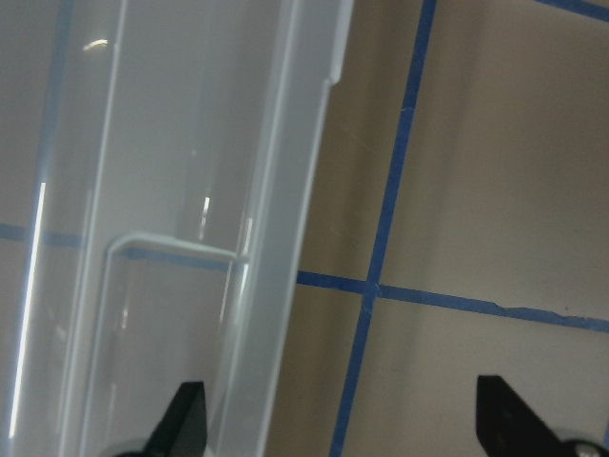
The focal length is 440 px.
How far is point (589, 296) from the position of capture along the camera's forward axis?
0.359 meters

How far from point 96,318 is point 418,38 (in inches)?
11.91

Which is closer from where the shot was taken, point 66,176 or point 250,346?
point 66,176

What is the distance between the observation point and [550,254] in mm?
350

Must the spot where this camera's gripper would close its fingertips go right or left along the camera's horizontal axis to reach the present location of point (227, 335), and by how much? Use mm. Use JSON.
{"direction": "left", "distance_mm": 69}

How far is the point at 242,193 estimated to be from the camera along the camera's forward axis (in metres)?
0.314

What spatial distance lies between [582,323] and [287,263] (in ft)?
0.814

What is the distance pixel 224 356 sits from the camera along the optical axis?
1.069 feet

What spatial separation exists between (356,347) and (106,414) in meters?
0.189

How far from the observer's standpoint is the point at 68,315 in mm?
308

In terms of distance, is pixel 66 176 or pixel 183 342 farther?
pixel 183 342

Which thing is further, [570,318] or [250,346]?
[570,318]

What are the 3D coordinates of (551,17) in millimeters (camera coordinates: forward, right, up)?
(328, 183, 157)

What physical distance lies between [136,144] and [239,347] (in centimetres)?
16.1

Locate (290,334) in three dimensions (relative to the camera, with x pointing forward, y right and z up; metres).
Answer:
(0.330, -0.012, -0.079)

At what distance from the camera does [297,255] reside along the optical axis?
0.324 m

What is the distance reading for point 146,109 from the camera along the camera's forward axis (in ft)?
0.980

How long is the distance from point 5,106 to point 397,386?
0.341 m

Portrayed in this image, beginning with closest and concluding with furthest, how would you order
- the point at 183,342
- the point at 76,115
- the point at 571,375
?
1. the point at 76,115
2. the point at 183,342
3. the point at 571,375

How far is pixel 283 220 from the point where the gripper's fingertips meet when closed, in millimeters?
174

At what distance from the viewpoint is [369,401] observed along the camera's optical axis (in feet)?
1.131

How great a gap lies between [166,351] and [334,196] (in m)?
0.165

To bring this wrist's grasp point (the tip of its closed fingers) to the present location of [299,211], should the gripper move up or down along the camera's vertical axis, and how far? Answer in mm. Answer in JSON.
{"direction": "up", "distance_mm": 70}

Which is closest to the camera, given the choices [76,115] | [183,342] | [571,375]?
[76,115]

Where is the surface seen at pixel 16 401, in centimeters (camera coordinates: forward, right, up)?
(30.9, -20.4, -12.2)

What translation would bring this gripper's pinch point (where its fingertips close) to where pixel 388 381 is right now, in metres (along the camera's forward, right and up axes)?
(0.185, 0.052, -0.061)

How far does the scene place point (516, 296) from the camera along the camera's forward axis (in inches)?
13.80
